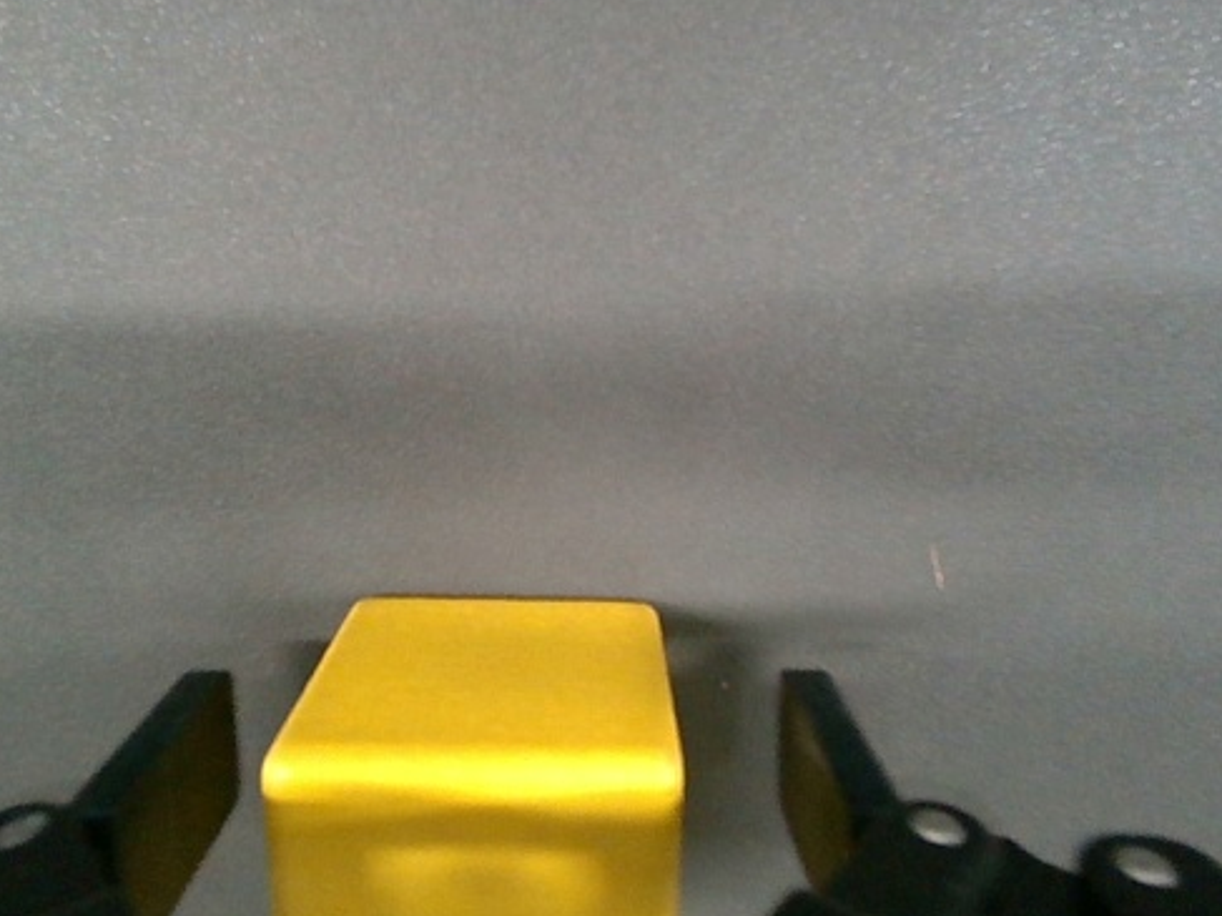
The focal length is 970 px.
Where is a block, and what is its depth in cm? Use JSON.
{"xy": [475, 769], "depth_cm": 11.3}
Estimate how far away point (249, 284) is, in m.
0.149
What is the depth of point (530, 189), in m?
0.146
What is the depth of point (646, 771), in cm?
11.3
